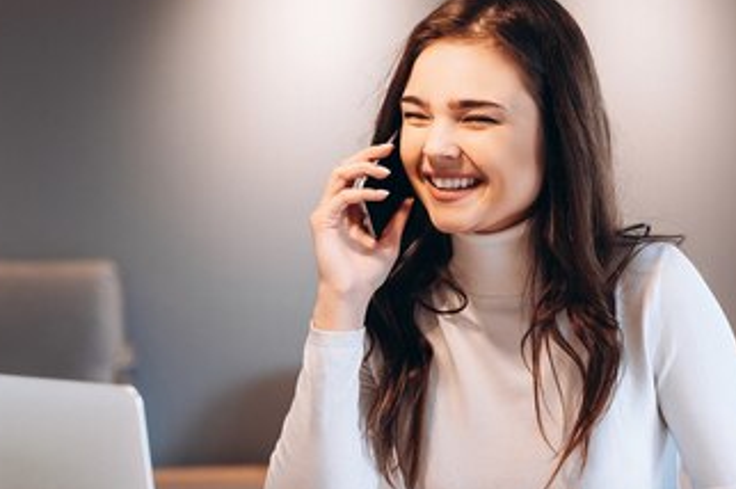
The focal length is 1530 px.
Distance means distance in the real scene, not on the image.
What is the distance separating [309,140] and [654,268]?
200 centimetres

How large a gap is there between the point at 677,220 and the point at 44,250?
5.27ft

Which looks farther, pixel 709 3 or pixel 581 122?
pixel 709 3

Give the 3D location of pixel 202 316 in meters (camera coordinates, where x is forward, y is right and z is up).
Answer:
(3.92, -0.43, -0.18)

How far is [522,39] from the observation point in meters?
1.95

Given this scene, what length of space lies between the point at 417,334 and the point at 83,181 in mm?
2098

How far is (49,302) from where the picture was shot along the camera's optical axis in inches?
148

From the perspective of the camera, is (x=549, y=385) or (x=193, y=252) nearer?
(x=549, y=385)

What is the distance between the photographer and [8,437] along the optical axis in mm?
1285

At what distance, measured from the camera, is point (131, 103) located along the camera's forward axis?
392 centimetres

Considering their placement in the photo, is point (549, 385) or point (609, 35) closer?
point (549, 385)

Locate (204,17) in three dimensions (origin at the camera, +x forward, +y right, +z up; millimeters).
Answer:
(3888, -411, 571)

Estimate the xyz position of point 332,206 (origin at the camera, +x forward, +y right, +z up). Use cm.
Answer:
(188, -4, 5)

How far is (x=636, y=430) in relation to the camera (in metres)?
1.89

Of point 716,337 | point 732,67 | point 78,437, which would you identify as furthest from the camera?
point 732,67

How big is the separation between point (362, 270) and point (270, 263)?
6.69 ft

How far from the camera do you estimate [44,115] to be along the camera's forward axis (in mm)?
3946

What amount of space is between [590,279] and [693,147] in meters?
1.88

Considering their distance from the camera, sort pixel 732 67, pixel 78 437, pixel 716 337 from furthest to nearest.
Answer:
pixel 732 67 → pixel 716 337 → pixel 78 437

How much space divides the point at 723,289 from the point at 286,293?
1.08 metres

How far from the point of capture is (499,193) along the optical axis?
1897 millimetres

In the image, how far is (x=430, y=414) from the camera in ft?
6.44

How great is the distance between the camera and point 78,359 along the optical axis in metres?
3.72
